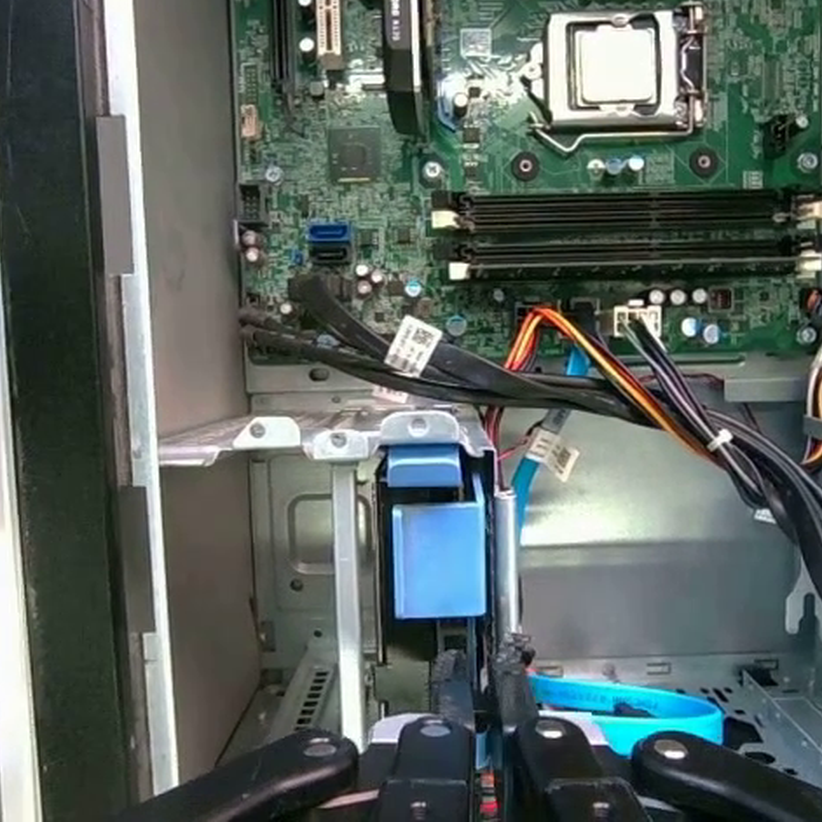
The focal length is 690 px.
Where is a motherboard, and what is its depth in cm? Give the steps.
Position in the image: (479, 154)
Edge pixels: (238, 171), (819, 171)
Span in the image = 819 - 238 = 581 px
True span: about 24.4 cm
Depth = focal length * true span / span in the image = 690 * 24.4 / 581 = 29.0 cm
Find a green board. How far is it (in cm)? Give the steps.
Position in the image: (761, 27)
Edge pixels: (238, 171), (815, 171)
Span in the image = 815 - 238 = 577 px
True span: about 24.2 cm
Depth = focal length * true span / span in the image = 690 * 24.2 / 577 = 28.9 cm
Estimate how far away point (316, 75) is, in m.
0.28
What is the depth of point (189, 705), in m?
0.21
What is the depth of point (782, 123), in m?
0.28
